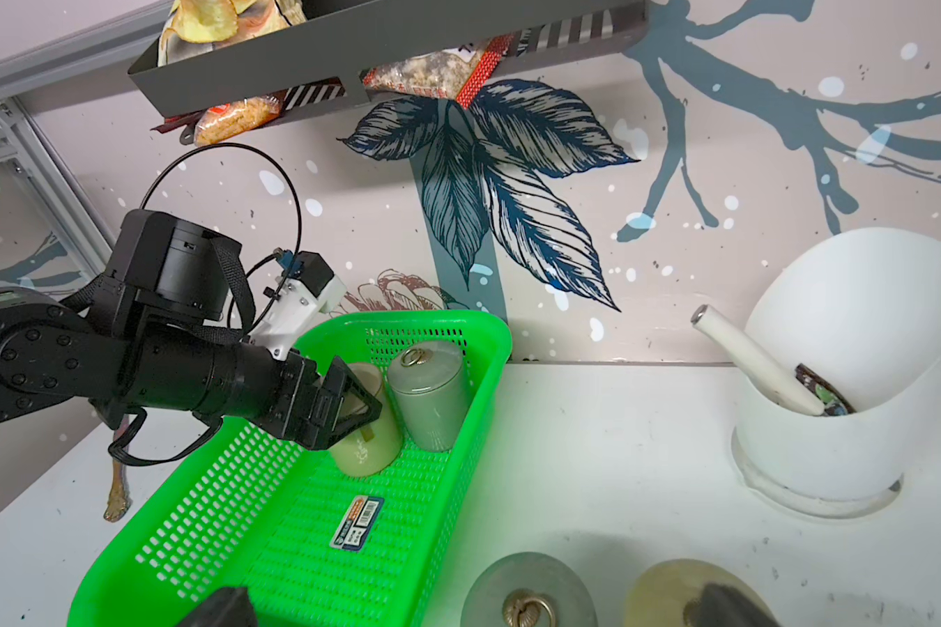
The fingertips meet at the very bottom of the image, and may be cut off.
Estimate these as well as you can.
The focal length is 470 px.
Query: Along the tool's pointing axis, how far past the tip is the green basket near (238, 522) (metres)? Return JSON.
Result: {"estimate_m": 0.267}
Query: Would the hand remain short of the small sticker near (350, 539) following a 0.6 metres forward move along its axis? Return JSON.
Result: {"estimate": false}
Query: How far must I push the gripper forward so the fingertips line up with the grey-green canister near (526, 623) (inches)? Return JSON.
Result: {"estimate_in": 4.1}
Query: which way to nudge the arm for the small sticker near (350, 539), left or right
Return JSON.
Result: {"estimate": "left"}
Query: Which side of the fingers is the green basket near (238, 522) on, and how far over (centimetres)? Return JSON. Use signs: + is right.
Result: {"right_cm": -22.6}
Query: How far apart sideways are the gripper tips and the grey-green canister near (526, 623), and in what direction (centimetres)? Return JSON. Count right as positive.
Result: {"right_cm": 3.0}
